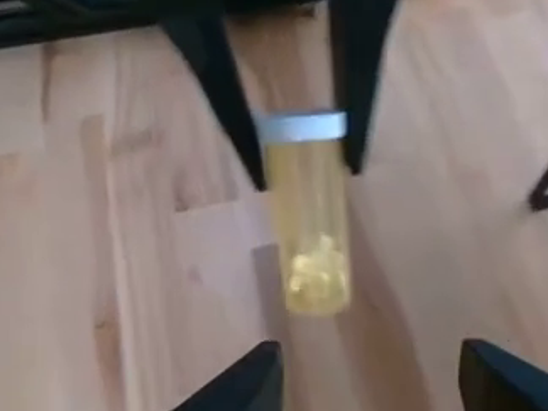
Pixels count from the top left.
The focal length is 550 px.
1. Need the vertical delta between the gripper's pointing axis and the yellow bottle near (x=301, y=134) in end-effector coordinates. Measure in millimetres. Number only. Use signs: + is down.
-36
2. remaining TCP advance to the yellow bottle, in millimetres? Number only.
64
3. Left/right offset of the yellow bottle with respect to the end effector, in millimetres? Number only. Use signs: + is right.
-18
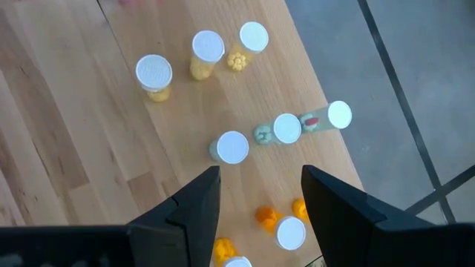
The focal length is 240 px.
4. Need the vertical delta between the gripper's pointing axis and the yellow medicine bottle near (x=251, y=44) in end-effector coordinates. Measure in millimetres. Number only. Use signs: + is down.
-55
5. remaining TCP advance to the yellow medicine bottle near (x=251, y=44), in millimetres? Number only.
119
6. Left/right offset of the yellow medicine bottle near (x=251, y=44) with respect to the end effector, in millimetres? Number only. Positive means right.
-3
